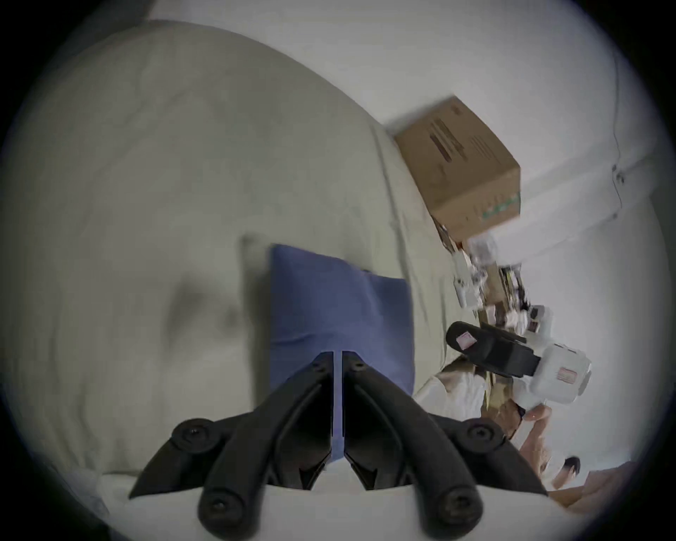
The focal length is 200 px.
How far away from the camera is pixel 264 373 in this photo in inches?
5.84

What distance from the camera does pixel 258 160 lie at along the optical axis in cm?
22.1

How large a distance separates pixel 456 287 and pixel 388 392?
81.0 centimetres

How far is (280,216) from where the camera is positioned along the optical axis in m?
0.218

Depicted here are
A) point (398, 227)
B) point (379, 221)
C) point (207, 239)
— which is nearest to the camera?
point (207, 239)

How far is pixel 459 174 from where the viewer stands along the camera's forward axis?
2.419 feet

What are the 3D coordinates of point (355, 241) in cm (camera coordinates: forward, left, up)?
(30.6, -2.6, 4.7)

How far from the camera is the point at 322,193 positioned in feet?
0.952

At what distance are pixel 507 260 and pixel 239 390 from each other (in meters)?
3.094

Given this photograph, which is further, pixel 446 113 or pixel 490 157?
pixel 446 113

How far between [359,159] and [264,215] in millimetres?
358

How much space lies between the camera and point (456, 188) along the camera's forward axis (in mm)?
750

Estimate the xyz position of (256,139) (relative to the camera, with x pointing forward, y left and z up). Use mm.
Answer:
(229, 115, 187)

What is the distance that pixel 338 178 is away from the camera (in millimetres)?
340

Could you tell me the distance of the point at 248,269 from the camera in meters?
0.171

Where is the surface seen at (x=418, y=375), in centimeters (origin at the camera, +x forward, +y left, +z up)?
(31.4, -14.5, -18.8)

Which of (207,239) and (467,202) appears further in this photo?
(467,202)

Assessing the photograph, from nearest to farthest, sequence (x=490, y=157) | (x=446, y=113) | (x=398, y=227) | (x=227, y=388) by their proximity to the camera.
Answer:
(x=227, y=388) → (x=398, y=227) → (x=490, y=157) → (x=446, y=113)

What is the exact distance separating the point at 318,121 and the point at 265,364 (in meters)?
0.487

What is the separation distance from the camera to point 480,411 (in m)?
0.537

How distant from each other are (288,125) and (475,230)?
3.788 ft

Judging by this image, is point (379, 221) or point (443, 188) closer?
point (379, 221)

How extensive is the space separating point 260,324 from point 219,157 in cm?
19.1
